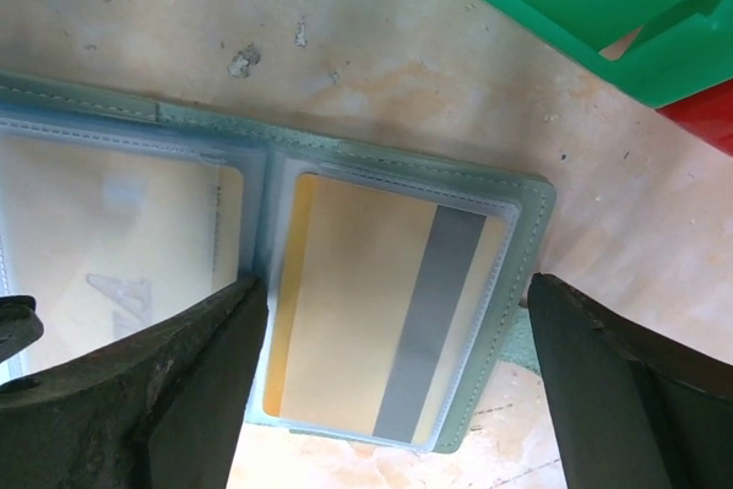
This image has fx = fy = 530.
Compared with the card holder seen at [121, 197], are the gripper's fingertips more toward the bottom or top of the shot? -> The gripper's fingertips are nearer the bottom of the shot than the card holder seen at [121, 197].
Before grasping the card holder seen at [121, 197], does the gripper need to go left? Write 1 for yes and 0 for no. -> 1
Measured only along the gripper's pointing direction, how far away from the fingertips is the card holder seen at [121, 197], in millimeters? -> 8mm from the fingertips.
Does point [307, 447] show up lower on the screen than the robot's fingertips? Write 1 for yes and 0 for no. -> 1.
